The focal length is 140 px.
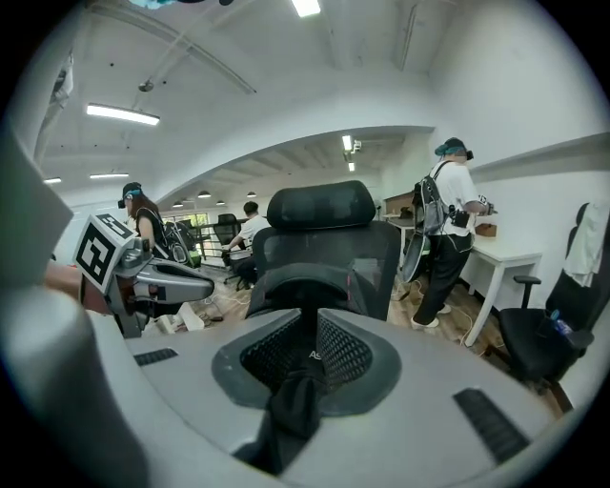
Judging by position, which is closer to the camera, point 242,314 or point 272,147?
point 242,314

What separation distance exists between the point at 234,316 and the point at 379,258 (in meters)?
1.685

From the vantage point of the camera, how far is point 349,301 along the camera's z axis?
223 mm

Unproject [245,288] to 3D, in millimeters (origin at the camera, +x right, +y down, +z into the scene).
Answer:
(-944, 718, 1988)

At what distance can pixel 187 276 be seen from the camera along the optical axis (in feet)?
0.547

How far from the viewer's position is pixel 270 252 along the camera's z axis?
1.734 ft

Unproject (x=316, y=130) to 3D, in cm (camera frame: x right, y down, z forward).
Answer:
(11.7, -157.0, 175.7)

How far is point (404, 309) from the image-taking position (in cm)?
136.2

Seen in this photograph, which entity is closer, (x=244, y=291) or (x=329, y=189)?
(x=329, y=189)

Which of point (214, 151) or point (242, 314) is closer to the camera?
point (242, 314)

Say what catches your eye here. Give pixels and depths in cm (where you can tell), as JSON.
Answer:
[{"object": "standing person", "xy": [454, 230]}, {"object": "slit", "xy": [311, 348]}, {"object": "bag", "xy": [305, 286], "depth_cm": 23.6}]

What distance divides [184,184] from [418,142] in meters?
5.433

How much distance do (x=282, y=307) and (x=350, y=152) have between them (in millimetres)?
4665

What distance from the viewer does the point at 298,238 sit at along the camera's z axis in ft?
1.671

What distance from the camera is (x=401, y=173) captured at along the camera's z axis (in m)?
3.243

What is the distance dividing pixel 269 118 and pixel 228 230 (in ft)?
6.545

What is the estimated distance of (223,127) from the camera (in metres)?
2.184

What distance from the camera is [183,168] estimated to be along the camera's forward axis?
278.3cm
